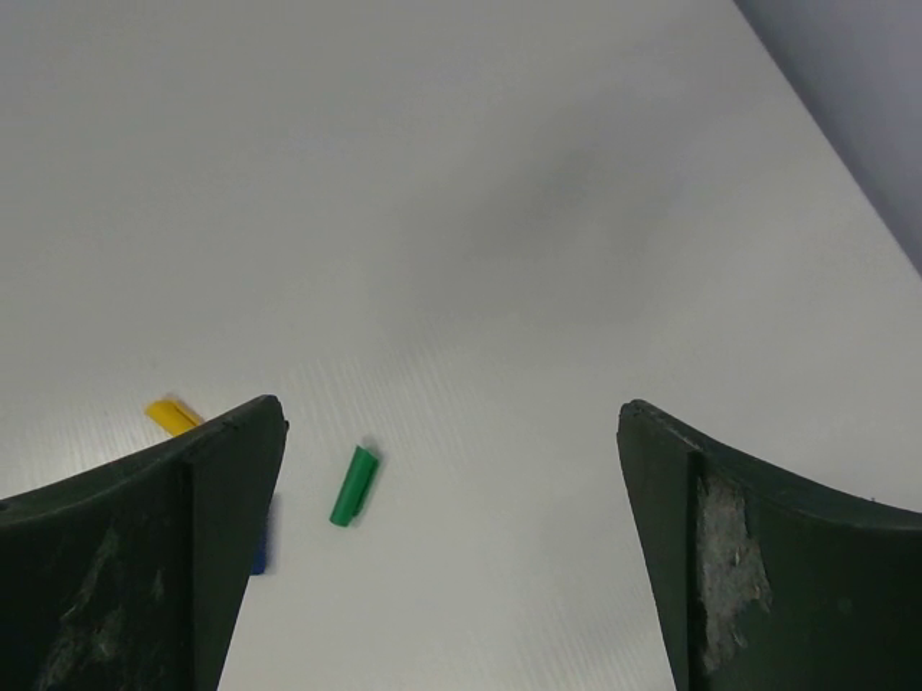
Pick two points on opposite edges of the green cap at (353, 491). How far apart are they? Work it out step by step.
Physical size ~ 4.0 cm
Edge pixels: (341, 525), (368, 452)
Size in the image = sqrt((368 - 341)**2 + (525 - 452)**2) = 78 px
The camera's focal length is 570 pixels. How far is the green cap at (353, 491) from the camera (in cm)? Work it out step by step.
Depth = focal length * physical size / size in the image = 570 * 4.0 / 78 = 29.2 cm
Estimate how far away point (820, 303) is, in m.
0.322
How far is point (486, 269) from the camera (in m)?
0.333
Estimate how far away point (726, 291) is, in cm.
32.5
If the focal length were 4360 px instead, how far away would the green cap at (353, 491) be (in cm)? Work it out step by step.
Depth = focal length * physical size / size in the image = 4360 * 4.0 / 78 = 223.6 cm
